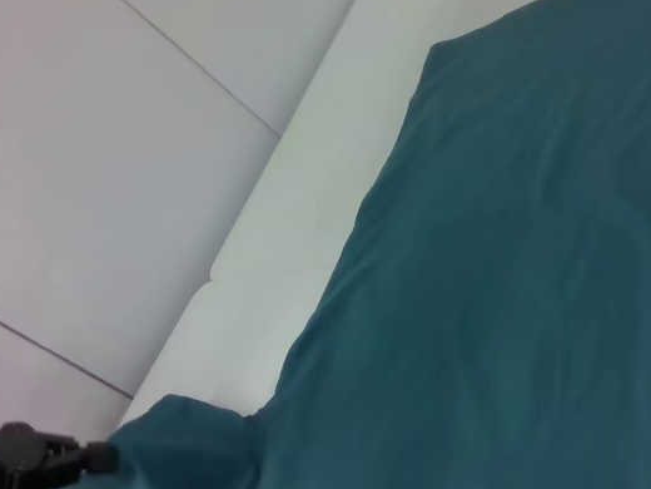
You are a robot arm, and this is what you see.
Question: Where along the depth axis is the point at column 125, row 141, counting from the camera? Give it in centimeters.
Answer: 87.3 cm

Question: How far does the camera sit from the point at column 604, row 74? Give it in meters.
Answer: 0.555 m

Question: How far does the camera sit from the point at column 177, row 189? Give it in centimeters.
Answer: 90.7 cm

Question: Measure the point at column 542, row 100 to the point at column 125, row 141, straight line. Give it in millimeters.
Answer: 485 mm

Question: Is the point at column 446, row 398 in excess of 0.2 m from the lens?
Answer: yes

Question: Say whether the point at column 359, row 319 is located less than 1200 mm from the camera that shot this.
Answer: yes

